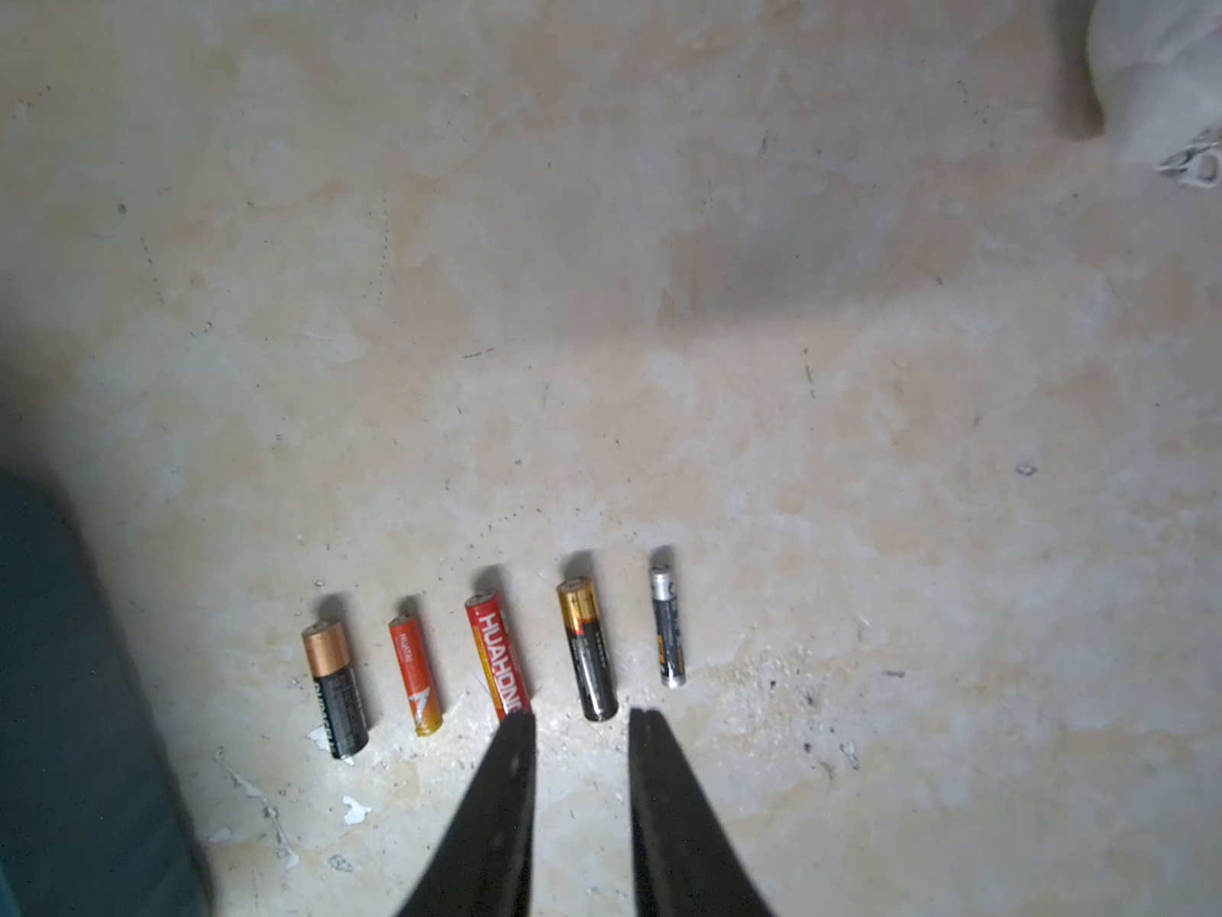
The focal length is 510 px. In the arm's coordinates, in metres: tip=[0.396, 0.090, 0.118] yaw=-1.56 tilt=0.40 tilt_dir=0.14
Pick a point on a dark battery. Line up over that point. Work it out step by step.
Dark battery: at (577, 590)
Where the gripper would land: (584, 581)
Gap right in the image ~ -0.002 m
Gap up in the image ~ -0.002 m
Image right, in the arm's axes = (cos(yaw), sin(yaw)) = (cos(-1.56), sin(-1.56)) = (0.011, -1.000)
Image up, in the arm's axes = (-sin(yaw), cos(yaw)) = (1.000, 0.011)
Move = gap right * image right + gap up * image up = -0.002 * (0.011, -1.000) + (-0.002) * (1.000, 0.011) = (-0.002, 0.002) m
Goal = tip + move = (0.396, 0.090) + (-0.002, 0.002) = (0.394, 0.092) m
Length of the move = sqrt((-0.002)**2 + 0.002**2) = 0.003 m
Already lined up (within 0.02 m)? 0.003 < 0.02, so yes
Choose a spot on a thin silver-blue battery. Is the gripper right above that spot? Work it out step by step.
Thin silver-blue battery: at (663, 581)
Where the gripper would land: (584, 581)
Gap right in the image ~ 0.029 m
Gap up in the image ~ 0.001 m
Image right, in the arm's axes = (cos(yaw), sin(yaw)) = (cos(-1.56), sin(-1.56)) = (0.011, -1.000)
Image up, in the arm's axes = (-sin(yaw), cos(yaw)) = (1.000, 0.011)
Move = gap right * image right + gap up * image up = 0.029 * (0.011, -1.000) + 0.001 * (1.000, 0.011) = (0.001, -0.029) m
Goal = tip + move = (0.396, 0.090) + (0.001, -0.029) = (0.397, 0.061) m
Length of the move = sqrt(0.001**2 + (-0.029)**2) = 0.029 m
Lined up (within 0.02 m)? 0.029 >= 0.02, so no
